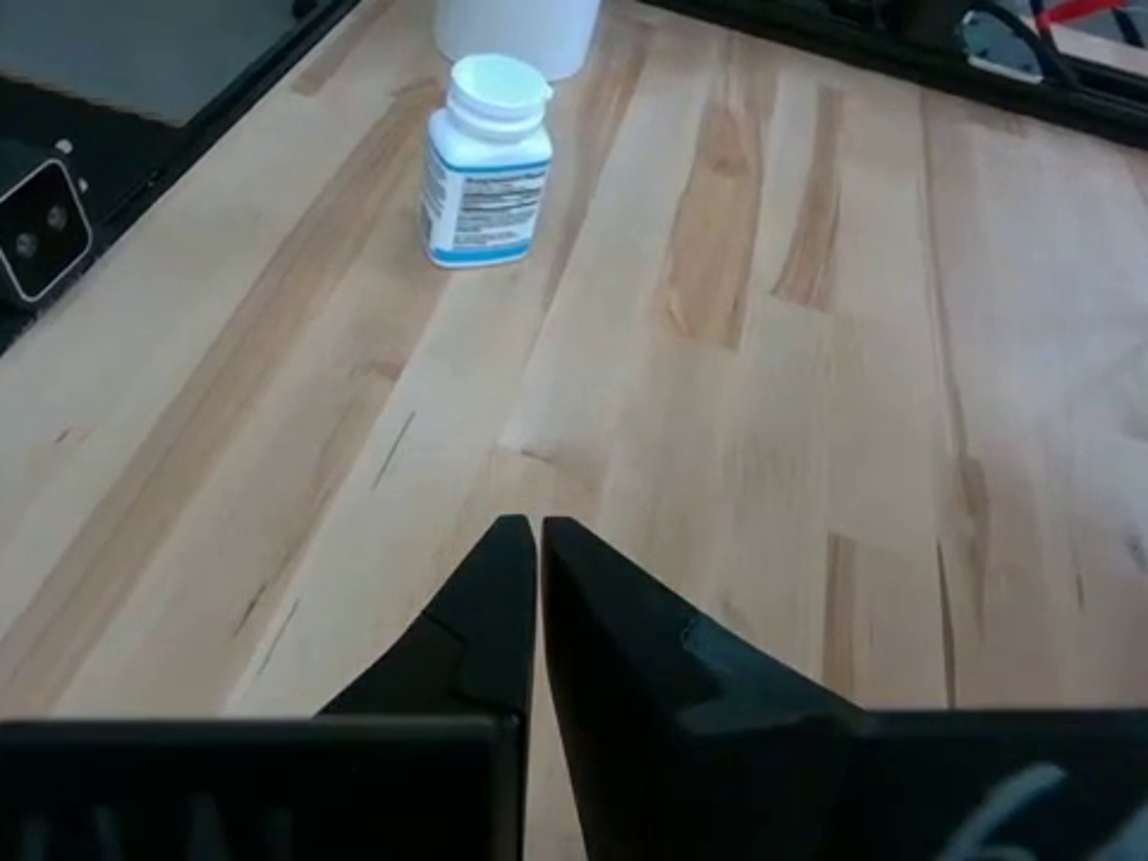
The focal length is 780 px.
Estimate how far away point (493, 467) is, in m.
0.306
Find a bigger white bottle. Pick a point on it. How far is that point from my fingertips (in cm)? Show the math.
Where the fingertips would meet: at (552, 556), depth: about 10.9 cm
Bigger white bottle: at (508, 34), depth: about 45.6 cm
Ahead = object depth - fingertip depth = 45.6 - 10.9 = 34.7 cm
Right of the fingertips: about 0.8 cm
Down from the fingertips: about -24.7 cm
Distance = sqrt(ahead^2 + right^2 + down^2) = sqrt(34.7^2 + 0.8^2 + (-24.7)^2) = 42.6 cm
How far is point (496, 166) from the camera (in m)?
0.322
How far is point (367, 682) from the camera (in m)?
0.063
